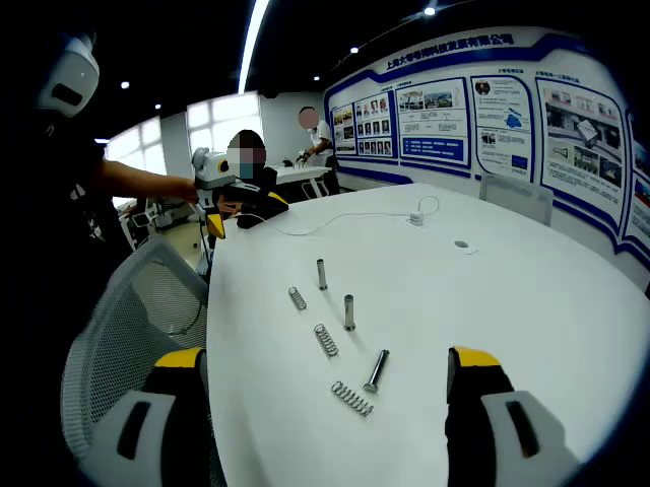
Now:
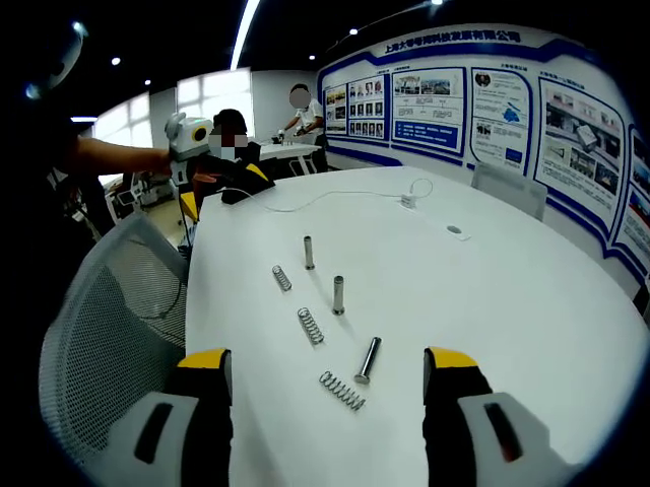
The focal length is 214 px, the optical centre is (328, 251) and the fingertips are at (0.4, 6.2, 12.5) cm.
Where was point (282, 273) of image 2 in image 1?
[298, 294]
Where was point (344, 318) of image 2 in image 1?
[355, 333]
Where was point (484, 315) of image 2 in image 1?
[493, 323]
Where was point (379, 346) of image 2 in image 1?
[386, 358]
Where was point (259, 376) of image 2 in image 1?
[275, 387]
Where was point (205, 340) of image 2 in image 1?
[225, 354]
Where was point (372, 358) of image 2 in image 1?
[380, 369]
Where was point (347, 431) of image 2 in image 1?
[357, 436]
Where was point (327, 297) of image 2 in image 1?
[339, 315]
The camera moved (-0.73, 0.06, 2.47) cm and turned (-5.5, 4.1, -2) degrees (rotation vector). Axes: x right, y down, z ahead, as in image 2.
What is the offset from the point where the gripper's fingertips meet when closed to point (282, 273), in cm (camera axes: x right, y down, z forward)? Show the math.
Match in image 1: (298, 294)
Lens distortion: small
Corrected for the turn = (298, 294) rotated by (5.5, -4.1, 2) degrees = (282, 272)
Disparity in y = 272 − 273 = -1 px, too small to triangulate
Depth by eye ≈ 33.8 cm
Right of the camera ≈ -7.4 cm
Down from the camera ≈ 3.6 cm
From the fingertips = (right, down, depth) − fingertips = (-7.4, 3.6, 33.8) − (0.4, 6.2, 12.5) = (-7.8, -2.6, 21.3) cm
Would closing now pinch that exact spot? no
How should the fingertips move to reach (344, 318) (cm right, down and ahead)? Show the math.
Match in image 1: (355, 333)
Lens distortion: small
Corrected for the turn = (355, 333) rotated by (5.5, -4.1, 2) degrees = (337, 310)
Disparity in y = 310 − 318 = -8 px, too small to triangulate
Depth by eye ≈ 27.0 cm
Right of the camera ≈ 2.1 cm
Down from the camera ≈ 8.7 cm
From the fingertips = (right, down, depth) − fingertips = (2.1, 8.7, 27.0) − (0.4, 6.2, 12.5) = (1.7, 2.5, 14.5) cm
Would closing now pinch that exact spot? no
